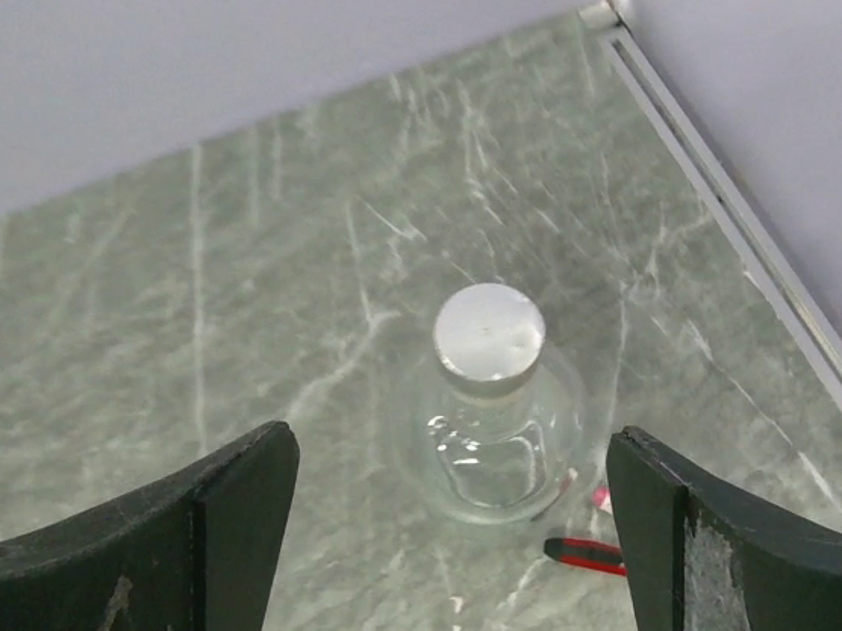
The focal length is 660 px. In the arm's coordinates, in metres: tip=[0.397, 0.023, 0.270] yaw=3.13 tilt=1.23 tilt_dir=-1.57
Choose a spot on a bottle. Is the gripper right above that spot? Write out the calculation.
Bottle: at (494, 412)
Where the gripper would land: (479, 545)
Error right in the image ≈ 0.009 m
Error up in the image ≈ 0.026 m
Image right, in the arm's axes = (cos(yaw), sin(yaw)) = (cos(3.13), sin(3.13)) = (-1.000, 0.012)
Image up, in the arm's axes = (-sin(yaw), cos(yaw)) = (-0.012, -1.000)
Move = error right · image right + error up · image up = 0.009 · (-1.000, 0.012) + 0.026 · (-0.012, -1.000) = (-0.009, -0.026) m
Target = tip + move = (0.397, 0.023) + (-0.009, -0.026) = (0.388, -0.003) m
Length of the move = √((-0.009)² + (-0.026)²) = 0.028 m
Lined up (within 0.02 m)? 0.028 ≥ 0.02, so no
